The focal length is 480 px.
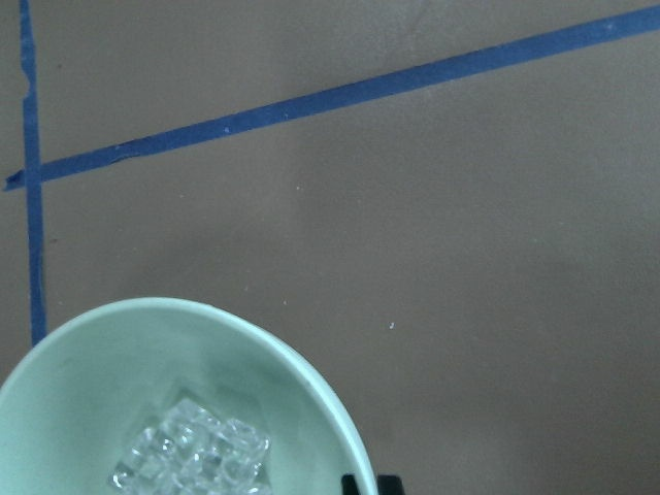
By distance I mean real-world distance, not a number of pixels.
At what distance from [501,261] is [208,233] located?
131 millimetres

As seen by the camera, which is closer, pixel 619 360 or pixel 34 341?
pixel 619 360

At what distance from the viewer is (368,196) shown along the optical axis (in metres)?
0.208

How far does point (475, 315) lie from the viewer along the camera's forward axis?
0.192m

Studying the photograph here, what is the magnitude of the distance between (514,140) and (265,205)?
4.36 inches

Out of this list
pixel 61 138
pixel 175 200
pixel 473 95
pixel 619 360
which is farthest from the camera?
pixel 61 138

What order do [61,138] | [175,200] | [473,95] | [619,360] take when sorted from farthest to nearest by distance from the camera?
[61,138] → [175,200] → [473,95] → [619,360]

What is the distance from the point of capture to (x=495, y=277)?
0.192 metres

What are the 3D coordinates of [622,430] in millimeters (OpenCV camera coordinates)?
(107, 68, 175)

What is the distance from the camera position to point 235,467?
0.637 feet

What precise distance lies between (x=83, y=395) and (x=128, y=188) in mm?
101

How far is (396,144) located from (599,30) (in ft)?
0.305

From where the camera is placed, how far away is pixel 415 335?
0.197 m

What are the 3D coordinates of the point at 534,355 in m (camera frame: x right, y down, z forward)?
(0.079, 0.043, 0.185)

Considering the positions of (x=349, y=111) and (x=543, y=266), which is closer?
(x=543, y=266)

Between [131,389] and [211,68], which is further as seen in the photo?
[211,68]

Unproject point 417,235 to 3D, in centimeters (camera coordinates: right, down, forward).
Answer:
(3.6, -0.4, 20.1)

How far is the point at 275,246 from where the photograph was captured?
0.708 ft

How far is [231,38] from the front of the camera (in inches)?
9.22

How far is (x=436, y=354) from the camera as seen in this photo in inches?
7.64

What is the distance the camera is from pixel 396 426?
0.195m

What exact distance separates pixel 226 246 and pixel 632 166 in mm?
173
